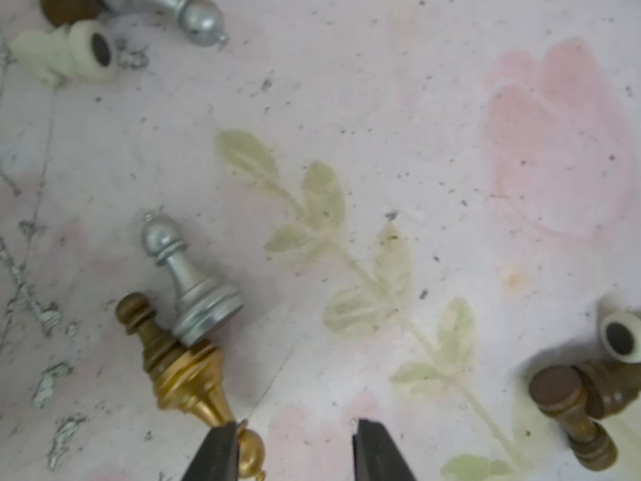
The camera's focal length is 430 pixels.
gripper has to go left to reach the brass-gold pawn seen at 183,369? Write 1 for yes and 0 for no.
Answer:
1
How much should the hand move up or down, in its own frame, to line up with the brown pawn seen at 71,1? Give it in cm. Roughly is fine.
Answer:
8 up
how far left-right is the brown pawn seen at 71,1 relative to the hand
Give it in cm. Roughly is fine.
Answer:
7 left
How far is the brass-gold pawn seen at 183,369 in front of your fingers, counting only the direction they point? Give it in cm. Roughly is fine. Just the number.
Answer:
3
